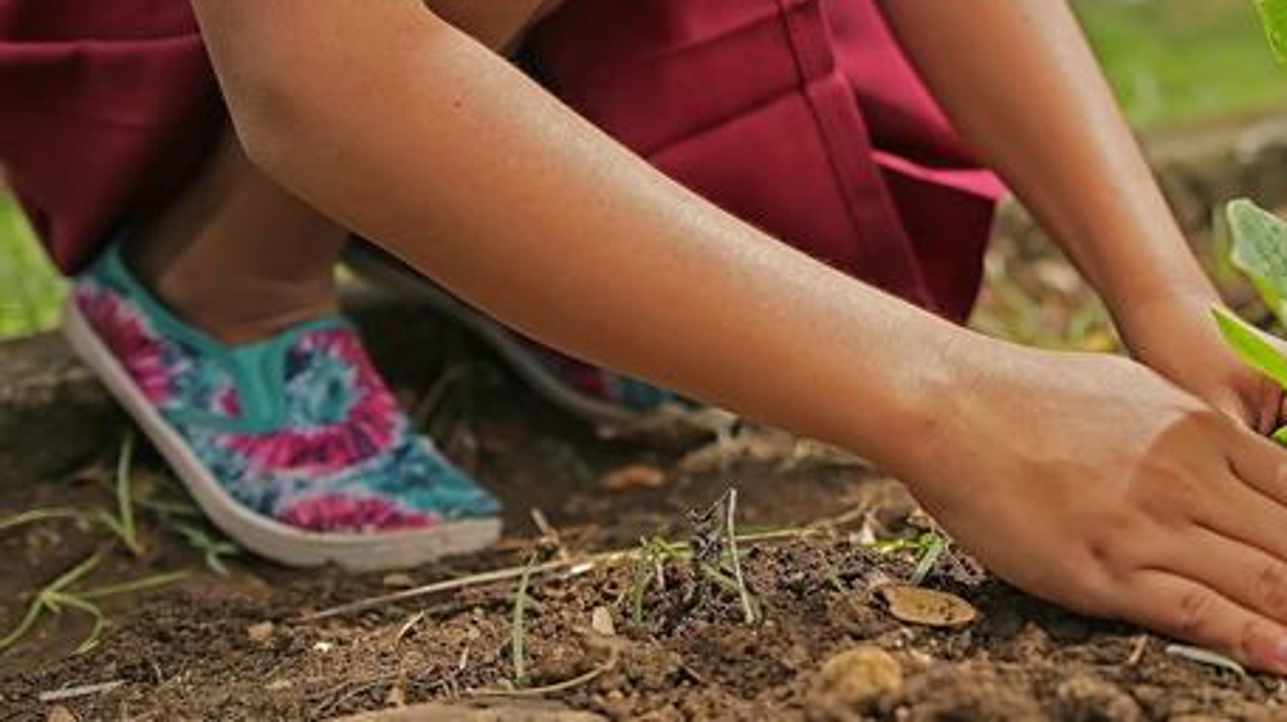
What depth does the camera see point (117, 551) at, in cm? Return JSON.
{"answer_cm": 124.4}
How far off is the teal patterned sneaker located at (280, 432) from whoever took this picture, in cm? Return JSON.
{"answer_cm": 123.9}
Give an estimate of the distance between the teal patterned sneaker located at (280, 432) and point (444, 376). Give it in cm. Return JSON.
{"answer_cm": 15.1}
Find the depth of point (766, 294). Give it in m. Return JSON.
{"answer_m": 0.951}
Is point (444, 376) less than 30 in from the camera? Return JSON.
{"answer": false}
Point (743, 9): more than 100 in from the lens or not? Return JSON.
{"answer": false}
